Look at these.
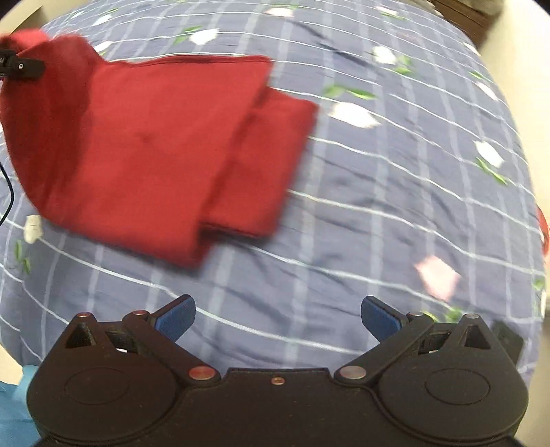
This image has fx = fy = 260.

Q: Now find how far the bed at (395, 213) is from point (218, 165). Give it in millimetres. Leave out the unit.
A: 178
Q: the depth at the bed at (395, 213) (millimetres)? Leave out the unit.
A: 241
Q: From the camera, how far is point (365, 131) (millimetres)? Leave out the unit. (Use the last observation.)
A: 265
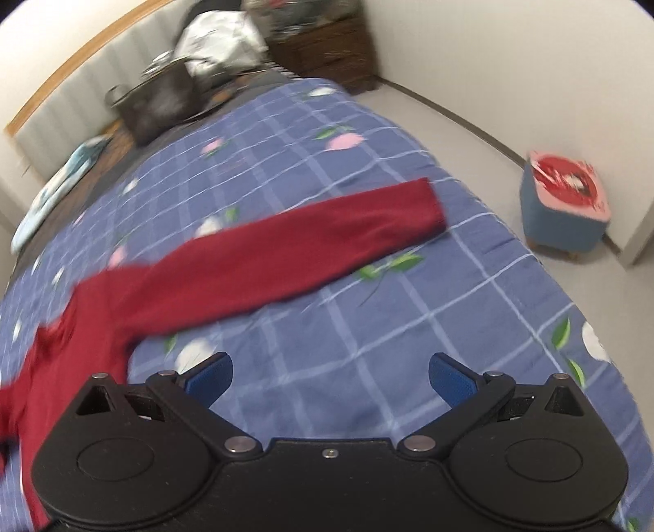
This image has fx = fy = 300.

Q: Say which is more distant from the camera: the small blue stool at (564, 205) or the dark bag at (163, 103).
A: dark bag
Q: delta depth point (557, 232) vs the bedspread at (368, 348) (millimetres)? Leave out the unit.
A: 431
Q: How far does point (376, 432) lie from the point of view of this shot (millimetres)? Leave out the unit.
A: 218
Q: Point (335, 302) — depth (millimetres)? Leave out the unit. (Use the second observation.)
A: 290
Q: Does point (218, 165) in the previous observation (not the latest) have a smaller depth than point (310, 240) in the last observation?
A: yep
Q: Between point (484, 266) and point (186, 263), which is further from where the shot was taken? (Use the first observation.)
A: point (484, 266)
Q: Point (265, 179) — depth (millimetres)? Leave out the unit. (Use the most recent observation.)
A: 413
